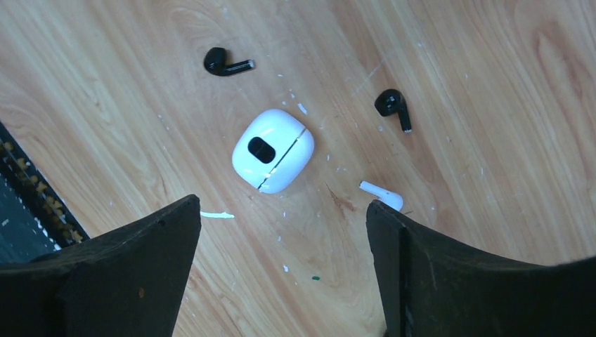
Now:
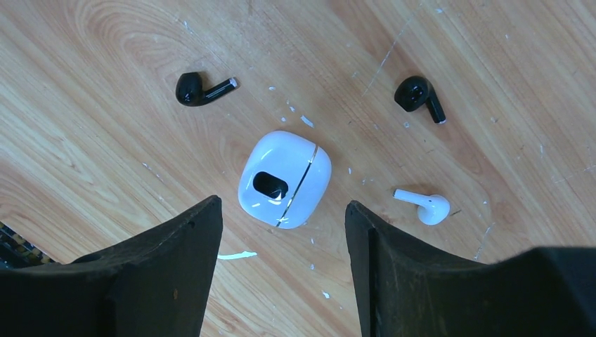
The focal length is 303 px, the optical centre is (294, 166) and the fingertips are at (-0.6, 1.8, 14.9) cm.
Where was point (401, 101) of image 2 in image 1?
[379, 107]
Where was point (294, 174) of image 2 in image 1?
[281, 144]
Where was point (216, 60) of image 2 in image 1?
[241, 43]
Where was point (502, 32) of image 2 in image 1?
[463, 72]
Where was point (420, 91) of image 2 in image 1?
[394, 101]
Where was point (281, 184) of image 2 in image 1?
[270, 150]
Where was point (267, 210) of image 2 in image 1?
[253, 171]
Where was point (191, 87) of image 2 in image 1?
[217, 59]
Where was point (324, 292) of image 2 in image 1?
[284, 265]
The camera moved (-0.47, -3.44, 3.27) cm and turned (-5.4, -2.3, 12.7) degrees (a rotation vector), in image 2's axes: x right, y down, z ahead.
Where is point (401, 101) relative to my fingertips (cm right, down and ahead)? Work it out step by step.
Same point in image 1: (379, 107)
Lens distortion: small
Corrected for the turn = (379, 107) rotated by (5.4, 2.3, -12.7) degrees = (376, 57)
Shift in y = 57 - 101 = -44 px
Pixels from centre = 57 - 166 = -109 px
Depth = (focal length * move down - pixels from centre * move ahead) / shift = (303 * (-3.44) - (-109) * 3.27) / (-44) = (-1042.32 - (-356.43)) / (-44) = -685.89 / (-44) = 15.6 cm
Right of the camera = (x - centre x) * depth / focal length = (401 - 294) * 15.6 / 303 = 5.5 cm
Down from the camera = (y - centre y) * depth / focal length = (101 - 166) * 15.6 / 303 = -3.3 cm
Offset = (right, down, depth) - fingertips = (5.5, -3.3, 15.6) - (-0.6, 1.8, 14.9) = (6.1, -5.1, 0.7) cm
Between the fingers? no
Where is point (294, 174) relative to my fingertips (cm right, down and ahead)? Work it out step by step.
Same point in image 1: (281, 144)
Lens distortion: small
Corrected for the turn = (281, 144) rotated by (5.4, 2.3, -12.7) degrees = (285, 117)
Shift in y = 117 - 174 = -57 px
Pixels from centre = 117 - 166 = -49 px
Depth = (focal length * move down - pixels from centre * move ahead) / shift = (303 * (-3.44) - (-49) * 3.27) / (-57) = (-1042.32 - (-160.23)) / (-57) = -882.09 / (-57) = 15.5 cm
Right of the camera = (x - centre x) * depth / focal length = (294 - 294) * 15.5 / 303 = 0.0 cm
Down from the camera = (y - centre y) * depth / focal length = (174 - 166) * 15.5 / 303 = 0.4 cm
Offset = (right, down, depth) - fingertips = (0.0, 0.4, 15.5) - (-0.6, 1.8, 14.9) = (0.6, -1.4, 0.6) cm
Between the fingers? maybe
